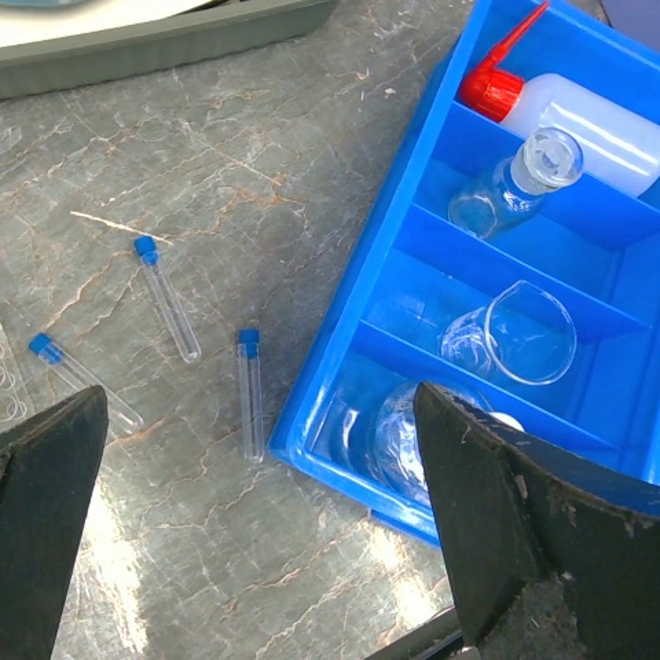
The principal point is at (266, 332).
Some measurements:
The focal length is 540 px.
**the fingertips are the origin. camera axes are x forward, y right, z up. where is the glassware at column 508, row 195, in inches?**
(7.6, 6.1, 4.1)

